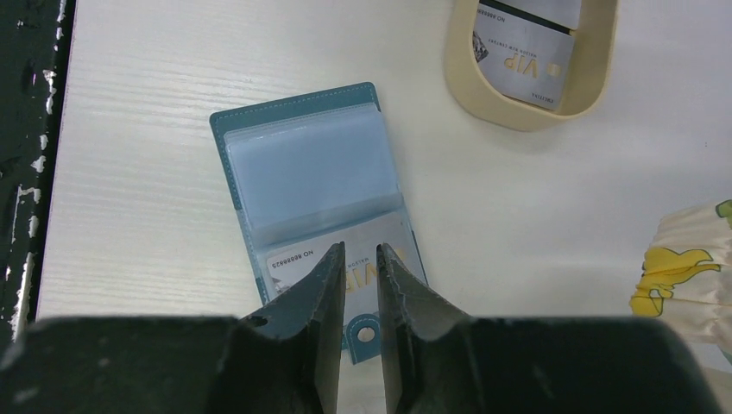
Input: Estimate the offset from the camera to the pale VIP card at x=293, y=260 in mm, expressed along x right, y down, z forward.
Output: (-41, 31, 220)
